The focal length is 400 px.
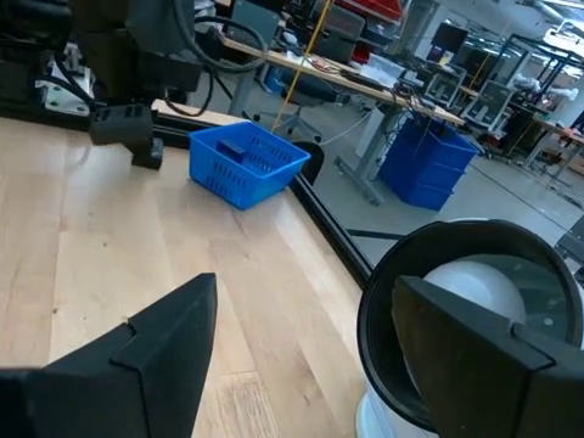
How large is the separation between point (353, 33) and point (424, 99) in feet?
2.728

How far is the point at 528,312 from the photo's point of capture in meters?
0.198

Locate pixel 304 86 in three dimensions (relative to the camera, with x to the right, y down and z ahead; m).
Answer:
(0.089, -0.977, 2.933)

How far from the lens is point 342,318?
0.387 metres

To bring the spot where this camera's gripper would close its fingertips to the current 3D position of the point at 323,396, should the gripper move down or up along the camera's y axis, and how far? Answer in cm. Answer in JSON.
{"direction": "down", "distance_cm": 11.5}

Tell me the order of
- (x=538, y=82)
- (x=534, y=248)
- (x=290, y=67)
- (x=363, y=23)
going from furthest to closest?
(x=538, y=82) → (x=363, y=23) → (x=290, y=67) → (x=534, y=248)

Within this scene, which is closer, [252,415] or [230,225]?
[252,415]

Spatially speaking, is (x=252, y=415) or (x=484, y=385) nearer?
(x=484, y=385)

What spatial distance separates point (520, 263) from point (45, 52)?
516mm

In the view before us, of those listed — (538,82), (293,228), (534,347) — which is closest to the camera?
(534,347)

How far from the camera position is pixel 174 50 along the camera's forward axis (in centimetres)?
33.5

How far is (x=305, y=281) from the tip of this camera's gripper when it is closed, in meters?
0.307

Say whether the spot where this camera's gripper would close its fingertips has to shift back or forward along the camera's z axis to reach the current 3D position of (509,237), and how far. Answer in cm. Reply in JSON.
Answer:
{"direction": "forward", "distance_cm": 9.6}

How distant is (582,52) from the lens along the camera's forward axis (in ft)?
15.323

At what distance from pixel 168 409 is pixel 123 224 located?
33.6 centimetres

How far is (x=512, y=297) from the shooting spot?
7.99 inches

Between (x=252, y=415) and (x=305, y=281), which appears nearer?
(x=252, y=415)

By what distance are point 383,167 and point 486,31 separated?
277.4 centimetres

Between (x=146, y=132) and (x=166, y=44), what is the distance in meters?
0.084

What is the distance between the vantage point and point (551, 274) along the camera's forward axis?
0.187 m

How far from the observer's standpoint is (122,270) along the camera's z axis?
32.1 centimetres

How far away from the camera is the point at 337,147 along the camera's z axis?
374.9cm

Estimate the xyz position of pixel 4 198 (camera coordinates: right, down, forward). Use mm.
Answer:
(-258, -18, 333)

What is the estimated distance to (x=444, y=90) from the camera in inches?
197.22

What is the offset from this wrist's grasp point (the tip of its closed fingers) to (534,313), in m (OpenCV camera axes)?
(0.114, 0.026, 0.088)

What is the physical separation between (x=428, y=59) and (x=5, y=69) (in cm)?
526.8

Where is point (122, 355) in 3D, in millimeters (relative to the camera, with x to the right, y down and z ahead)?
(-27, 21, 59)
